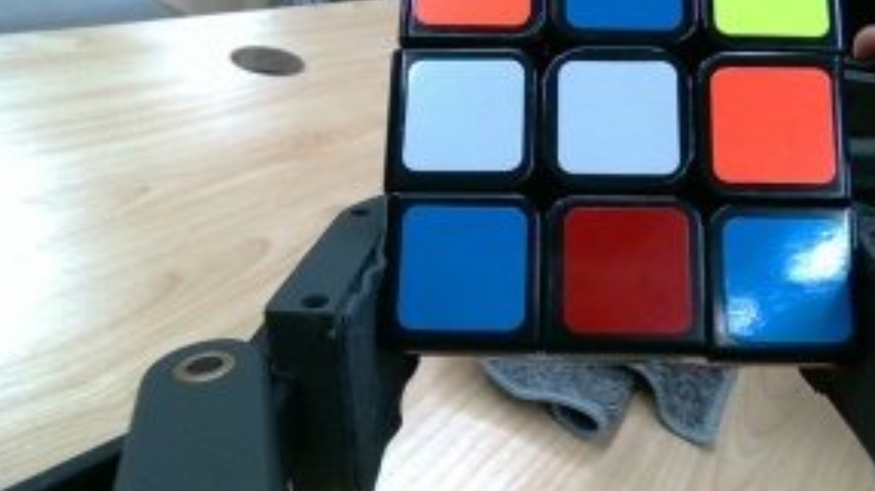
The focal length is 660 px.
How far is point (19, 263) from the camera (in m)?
0.25
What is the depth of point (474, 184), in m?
0.09
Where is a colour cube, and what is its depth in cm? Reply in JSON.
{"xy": [620, 178], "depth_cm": 8.8}
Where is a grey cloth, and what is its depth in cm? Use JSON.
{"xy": [583, 388], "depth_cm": 26.5}
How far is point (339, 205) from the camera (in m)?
0.34
